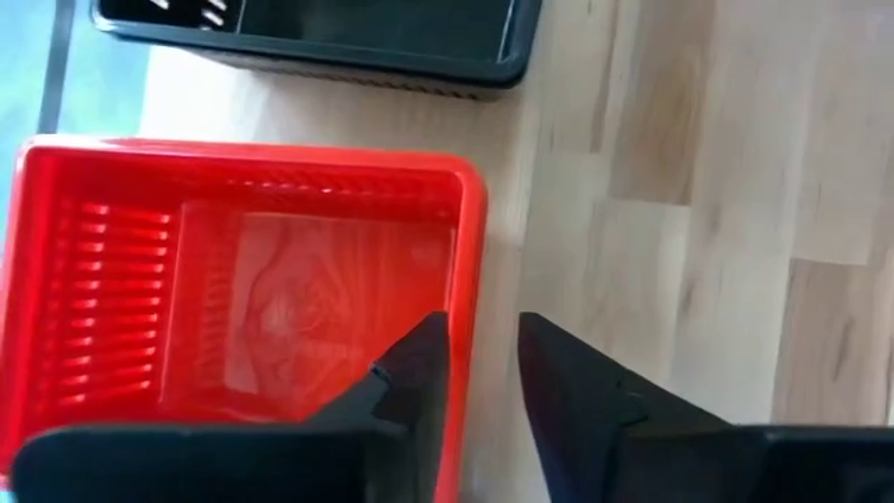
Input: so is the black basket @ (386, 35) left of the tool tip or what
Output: Yes
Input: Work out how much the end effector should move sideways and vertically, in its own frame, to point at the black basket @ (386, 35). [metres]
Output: Go 0.046 metres to the left and 0.084 metres up.
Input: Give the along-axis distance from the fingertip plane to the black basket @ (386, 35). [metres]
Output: The black basket @ (386, 35): 0.174 metres.
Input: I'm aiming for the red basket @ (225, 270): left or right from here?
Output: Left, no doubt.
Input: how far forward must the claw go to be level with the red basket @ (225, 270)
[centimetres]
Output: Roughly 9.1 centimetres ahead of the tips.
